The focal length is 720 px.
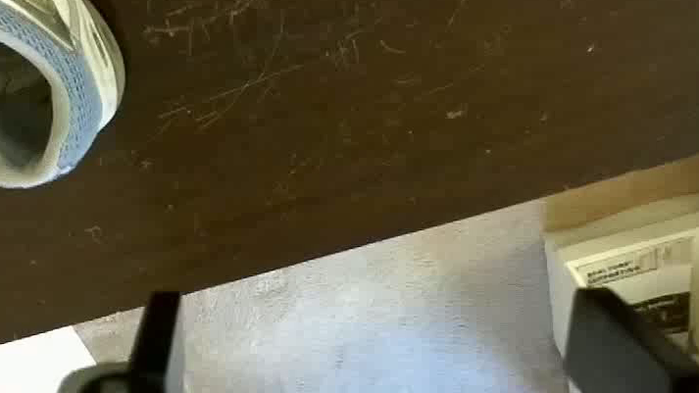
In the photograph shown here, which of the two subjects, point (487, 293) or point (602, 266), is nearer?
point (602, 266)

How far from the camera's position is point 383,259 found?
5.289 feet

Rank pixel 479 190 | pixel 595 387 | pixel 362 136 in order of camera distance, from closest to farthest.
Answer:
pixel 595 387 → pixel 362 136 → pixel 479 190

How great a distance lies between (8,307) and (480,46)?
39.9cm

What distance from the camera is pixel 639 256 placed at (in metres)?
1.545

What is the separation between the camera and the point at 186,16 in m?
0.436

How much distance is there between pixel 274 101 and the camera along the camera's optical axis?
477mm

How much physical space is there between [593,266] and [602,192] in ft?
0.516

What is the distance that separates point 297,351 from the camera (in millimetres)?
1731

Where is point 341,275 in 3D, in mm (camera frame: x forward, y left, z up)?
(1625, 20, -179)

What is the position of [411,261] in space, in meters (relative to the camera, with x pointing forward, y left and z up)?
(1.626, -0.133, -0.145)

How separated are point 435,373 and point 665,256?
0.599 m

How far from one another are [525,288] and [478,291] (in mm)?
107

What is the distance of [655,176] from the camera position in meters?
1.561

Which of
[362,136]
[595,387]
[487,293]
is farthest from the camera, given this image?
[487,293]

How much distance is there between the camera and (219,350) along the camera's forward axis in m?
1.696

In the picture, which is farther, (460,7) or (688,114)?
(688,114)

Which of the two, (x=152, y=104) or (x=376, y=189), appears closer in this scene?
(x=152, y=104)

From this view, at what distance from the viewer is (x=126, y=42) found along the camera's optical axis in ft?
1.436

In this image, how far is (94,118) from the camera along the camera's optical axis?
0.391m

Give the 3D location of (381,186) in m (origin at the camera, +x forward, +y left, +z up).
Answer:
(0.529, -0.022, 0.007)

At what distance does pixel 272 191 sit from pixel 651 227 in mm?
1238

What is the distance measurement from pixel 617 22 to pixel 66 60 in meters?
0.341
